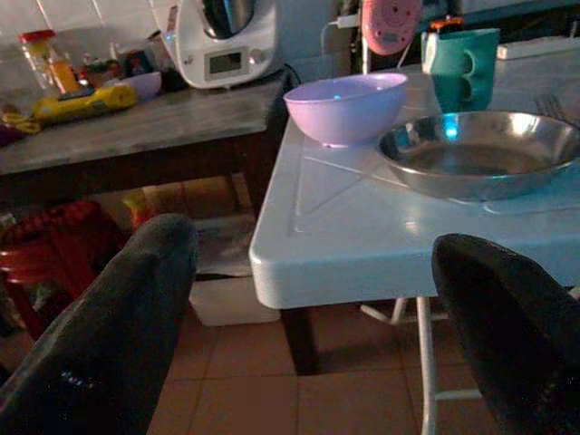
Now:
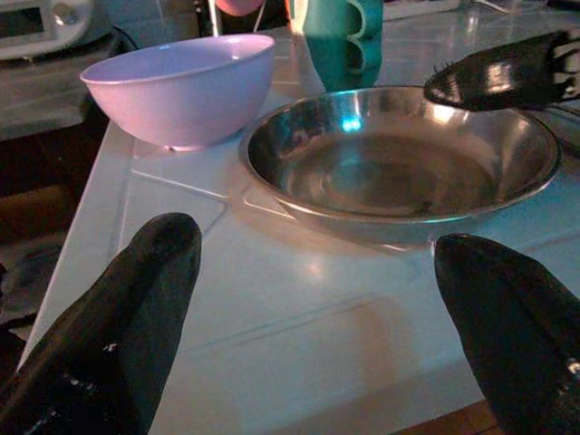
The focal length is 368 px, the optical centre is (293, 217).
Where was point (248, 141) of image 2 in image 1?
[380, 139]
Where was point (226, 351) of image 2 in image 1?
[355, 231]
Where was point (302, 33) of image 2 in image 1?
[429, 73]
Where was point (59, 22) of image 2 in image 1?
[251, 61]
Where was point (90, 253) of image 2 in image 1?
[283, 191]
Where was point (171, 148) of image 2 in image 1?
[328, 145]
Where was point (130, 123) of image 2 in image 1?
[307, 128]
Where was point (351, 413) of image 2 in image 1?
[414, 262]
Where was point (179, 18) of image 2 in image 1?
[337, 55]
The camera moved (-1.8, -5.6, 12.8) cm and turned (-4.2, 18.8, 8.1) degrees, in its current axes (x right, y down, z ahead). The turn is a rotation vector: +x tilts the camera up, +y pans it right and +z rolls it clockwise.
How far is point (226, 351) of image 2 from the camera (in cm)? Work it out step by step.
Match in image 1: (355, 231)
Lens distortion: small
Corrected for the turn = (355, 231) rotated by (4.2, -18.8, -8.1) degrees = (233, 204)
Parallax in y = 204 − 351 = -147 px
Pixels from centre = 204 − 217 = -13 px
Depth = (focal length × move down − pixels from centre × move ahead) ÷ parallax = (368 × (-5.6) − (-13) × 12.8) ÷ (-147) = (-2060.8 − (-166.4)) ÷ (-147) = -1894.4 ÷ (-147) = 12.9 cm
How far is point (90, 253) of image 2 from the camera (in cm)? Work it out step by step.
Match in image 1: (283, 191)
Lens distortion: small
Corrected for the turn = (283, 191) rotated by (4.2, -18.8, -8.1) degrees = (150, 172)
Parallax in y = 172 − 253 = -81 px
Pixels from centre = 172 − 217 = -45 px
Depth = (focal length × move down − pixels from centre × move ahead) ÷ parallax = (368 × (-5.6) − (-45) × 12.8) ÷ (-81) = (-2060.8 − (-576)) ÷ (-81) = -1484.8 ÷ (-81) = 18.3 cm
